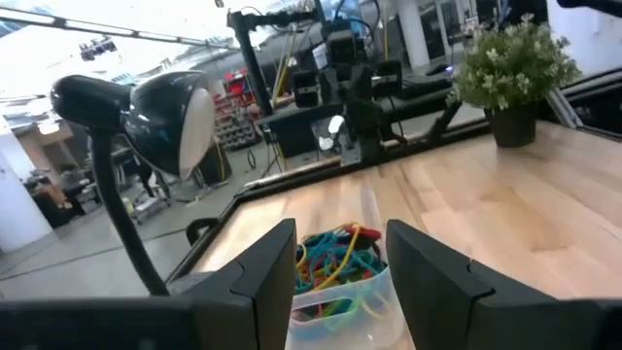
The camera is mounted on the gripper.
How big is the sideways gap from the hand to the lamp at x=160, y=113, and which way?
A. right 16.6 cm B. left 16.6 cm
B

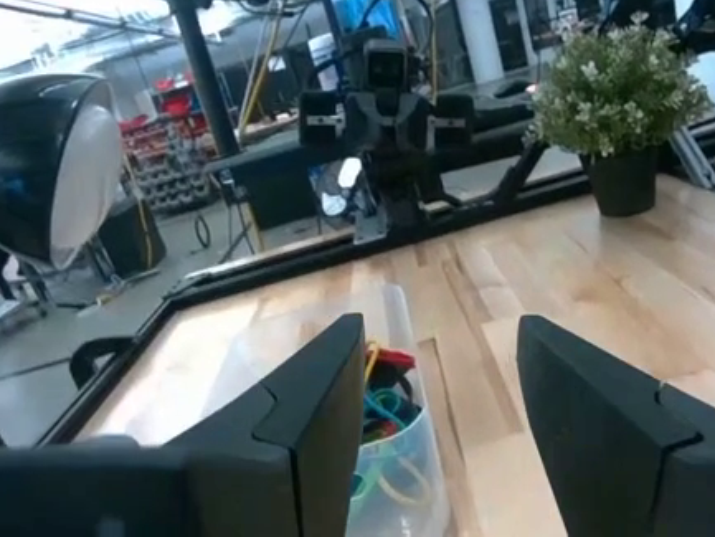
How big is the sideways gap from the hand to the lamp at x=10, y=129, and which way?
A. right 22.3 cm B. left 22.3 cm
B

